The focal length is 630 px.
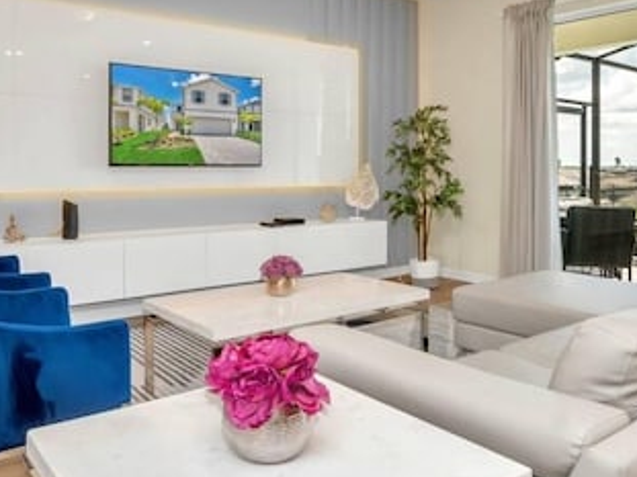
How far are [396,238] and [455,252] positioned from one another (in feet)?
1.91

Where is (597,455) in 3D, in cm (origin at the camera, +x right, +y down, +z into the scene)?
(45, 35, 108)

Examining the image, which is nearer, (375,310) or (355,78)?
(375,310)

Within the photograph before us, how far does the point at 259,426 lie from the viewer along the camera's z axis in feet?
3.72

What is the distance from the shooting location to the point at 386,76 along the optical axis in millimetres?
5800

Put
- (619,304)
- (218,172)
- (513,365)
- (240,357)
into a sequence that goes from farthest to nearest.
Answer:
(218,172)
(619,304)
(513,365)
(240,357)

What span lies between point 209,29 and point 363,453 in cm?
404

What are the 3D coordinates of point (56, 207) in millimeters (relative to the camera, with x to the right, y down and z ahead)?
(-1746, -210, 4089)

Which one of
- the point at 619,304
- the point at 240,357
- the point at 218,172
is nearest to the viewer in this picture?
the point at 240,357

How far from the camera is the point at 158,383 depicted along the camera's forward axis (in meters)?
3.07

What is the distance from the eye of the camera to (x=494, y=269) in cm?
578

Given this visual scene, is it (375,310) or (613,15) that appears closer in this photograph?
(375,310)

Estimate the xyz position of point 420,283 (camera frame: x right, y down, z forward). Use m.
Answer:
(0.91, 0.39, 5.78)

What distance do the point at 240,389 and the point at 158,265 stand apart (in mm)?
3230

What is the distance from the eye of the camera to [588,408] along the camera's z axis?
1216 millimetres

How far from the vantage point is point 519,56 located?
529 centimetres

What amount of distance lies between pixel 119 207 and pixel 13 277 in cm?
187

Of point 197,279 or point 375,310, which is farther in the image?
point 197,279

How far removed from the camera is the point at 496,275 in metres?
5.76

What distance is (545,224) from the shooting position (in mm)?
5222

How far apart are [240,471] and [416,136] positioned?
5123mm

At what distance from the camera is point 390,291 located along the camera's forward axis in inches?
129

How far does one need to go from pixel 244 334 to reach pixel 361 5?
397 cm
